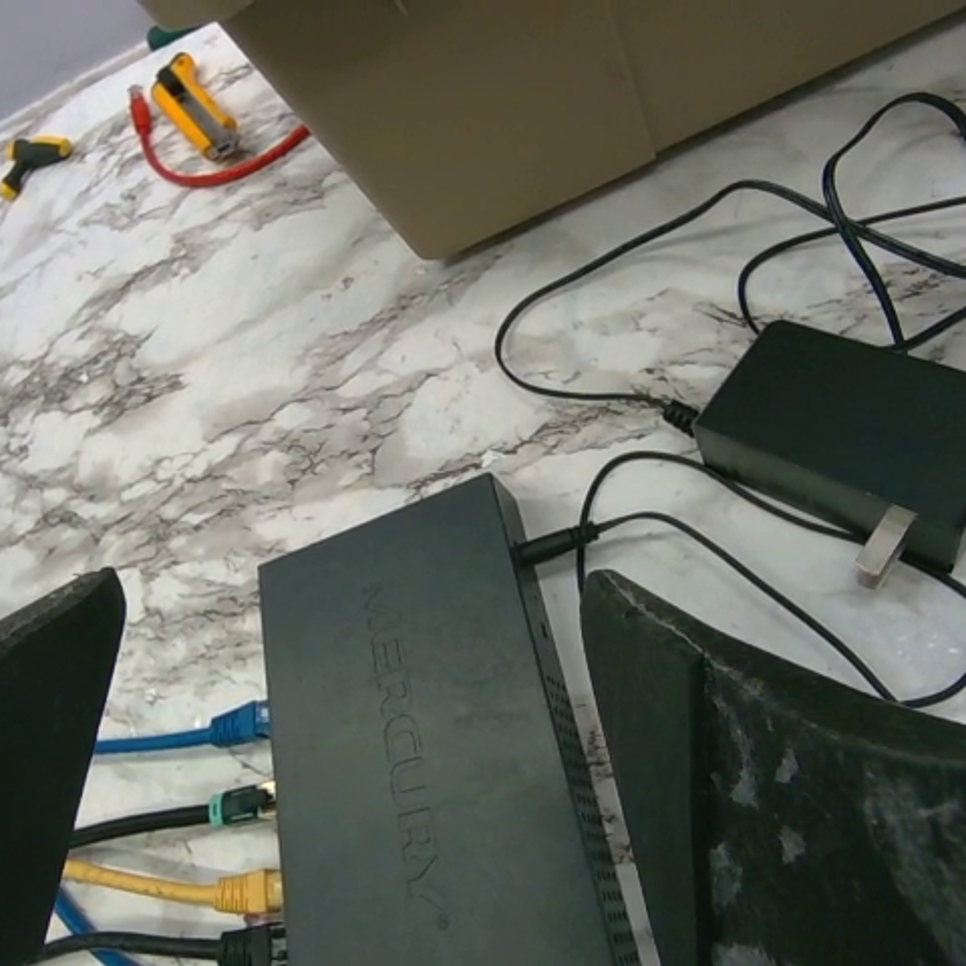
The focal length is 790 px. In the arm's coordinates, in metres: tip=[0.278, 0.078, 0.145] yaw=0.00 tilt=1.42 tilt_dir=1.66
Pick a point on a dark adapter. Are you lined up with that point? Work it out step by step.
Dark adapter: at (888, 443)
Where the gripper would land if lowered straight down: (542, 713)
Gap right in the picture ≈ 0.105 m
Gap up in the picture ≈ 0.054 m
Picture right, in the arm's axes = (cos(yaw), sin(yaw)) = (cos(0.00), sin(0.00)) = (1.000, 0.000)
Picture up, in the arm's axes = (-sin(yaw), cos(yaw)) = (0.000, 1.000)
Move = gap right · picture right + gap up · picture up = 0.105 · (1.000, 0.000) + 0.054 · (0.000, 1.000) = (0.105, 0.054) m
New position = tip + move = (0.278, 0.078) + (0.105, 0.054) = (0.383, 0.132) m
Length of the move = √(0.105² + 0.054²) = 0.118 m
Lined up (within 0.02 m)? 0.118 ≥ 0.02, so no
